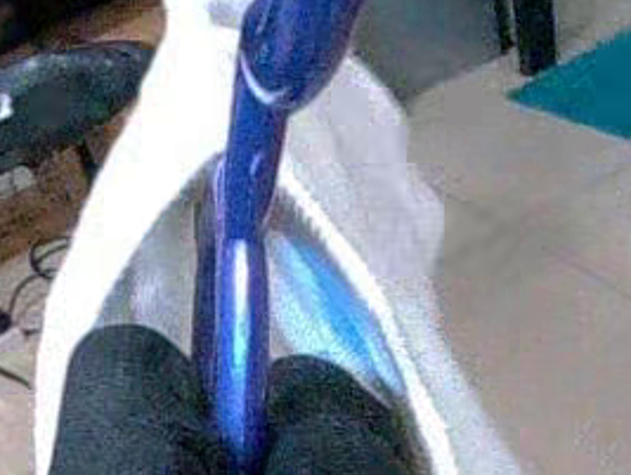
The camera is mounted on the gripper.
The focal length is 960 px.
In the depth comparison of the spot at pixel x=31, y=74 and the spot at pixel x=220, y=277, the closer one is the spot at pixel x=220, y=277.
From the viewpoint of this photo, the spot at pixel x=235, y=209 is 8.2 cm away.
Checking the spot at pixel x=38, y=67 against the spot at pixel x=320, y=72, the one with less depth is the spot at pixel x=320, y=72.
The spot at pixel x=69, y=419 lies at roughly 7.7 cm from the camera.
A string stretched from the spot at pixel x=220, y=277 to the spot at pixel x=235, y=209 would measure 1.5 cm.
